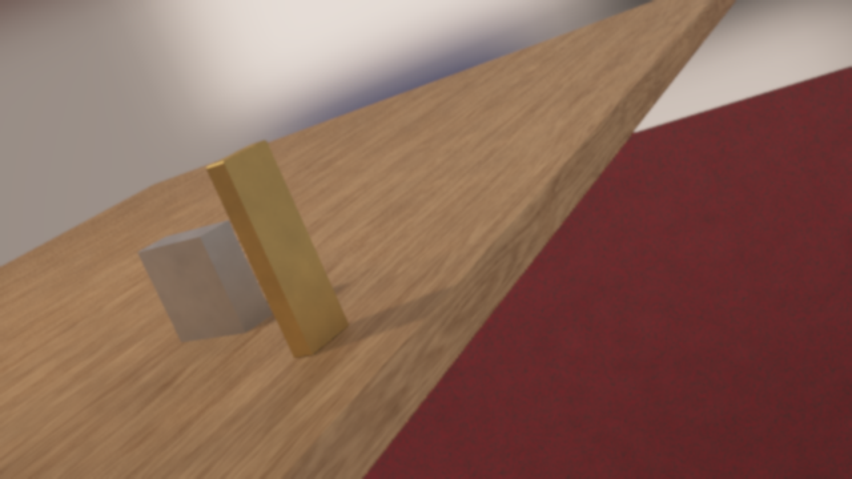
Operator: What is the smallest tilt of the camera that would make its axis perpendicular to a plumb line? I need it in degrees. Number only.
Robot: 13
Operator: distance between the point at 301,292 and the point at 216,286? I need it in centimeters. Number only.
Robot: 12
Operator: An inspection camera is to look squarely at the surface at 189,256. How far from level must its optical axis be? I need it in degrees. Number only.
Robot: 0
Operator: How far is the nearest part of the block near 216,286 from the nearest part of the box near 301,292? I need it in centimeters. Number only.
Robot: 9
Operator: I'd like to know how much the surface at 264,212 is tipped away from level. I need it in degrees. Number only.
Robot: 90
